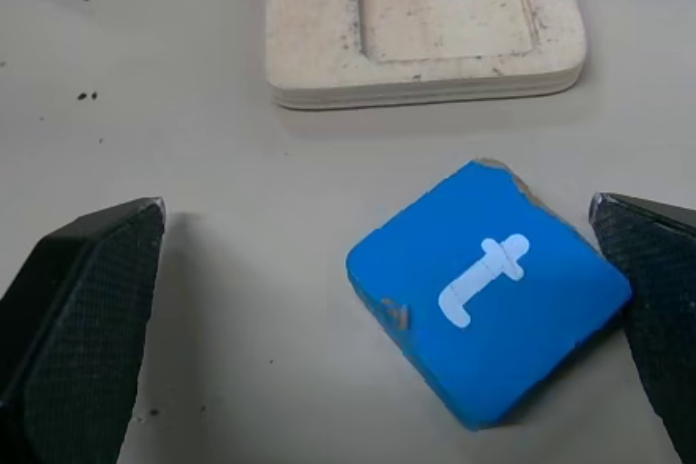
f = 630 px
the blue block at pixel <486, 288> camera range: 9.0 cm
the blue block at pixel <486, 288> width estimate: 3.1 cm
